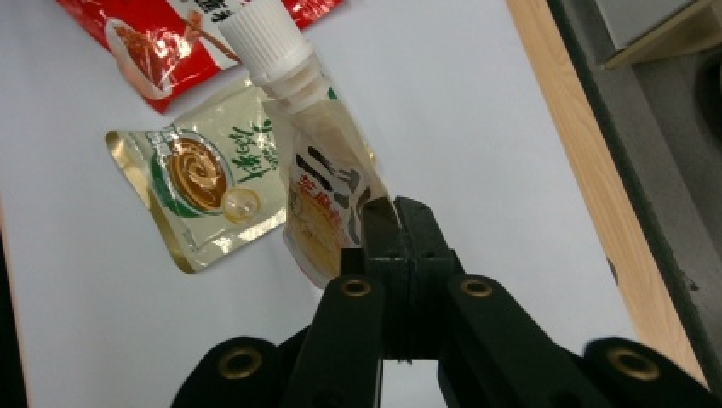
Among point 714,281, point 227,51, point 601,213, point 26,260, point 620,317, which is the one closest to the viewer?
point 26,260

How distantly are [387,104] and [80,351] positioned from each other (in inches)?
12.21

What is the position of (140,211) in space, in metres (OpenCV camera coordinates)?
(-0.165, 0.005, 0.277)

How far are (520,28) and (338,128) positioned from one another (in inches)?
17.45

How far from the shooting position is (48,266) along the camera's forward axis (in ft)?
0.837

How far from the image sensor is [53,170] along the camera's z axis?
269mm

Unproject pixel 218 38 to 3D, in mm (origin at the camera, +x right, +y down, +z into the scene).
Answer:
(-119, -142, 312)

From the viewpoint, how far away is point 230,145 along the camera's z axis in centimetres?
29.3

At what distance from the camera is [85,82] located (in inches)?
11.32

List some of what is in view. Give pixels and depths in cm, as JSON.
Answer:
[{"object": "white screw cap", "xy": [263, 36], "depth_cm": 9.5}, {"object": "green-and-gold sauce packet", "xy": [212, 196], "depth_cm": 27.9}, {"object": "red seasoning packet", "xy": [171, 33], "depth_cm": 29.7}, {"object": "spouted sauce pouch", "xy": [326, 182], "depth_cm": 12.8}]

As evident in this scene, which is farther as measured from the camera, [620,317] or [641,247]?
[641,247]

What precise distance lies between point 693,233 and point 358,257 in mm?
1625

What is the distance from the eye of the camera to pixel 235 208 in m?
0.285

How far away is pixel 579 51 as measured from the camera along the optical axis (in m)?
1.305

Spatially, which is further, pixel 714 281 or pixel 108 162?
pixel 714 281

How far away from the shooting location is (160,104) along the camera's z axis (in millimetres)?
291

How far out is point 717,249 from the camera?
1.259 meters

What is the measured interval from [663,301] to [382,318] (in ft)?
1.626
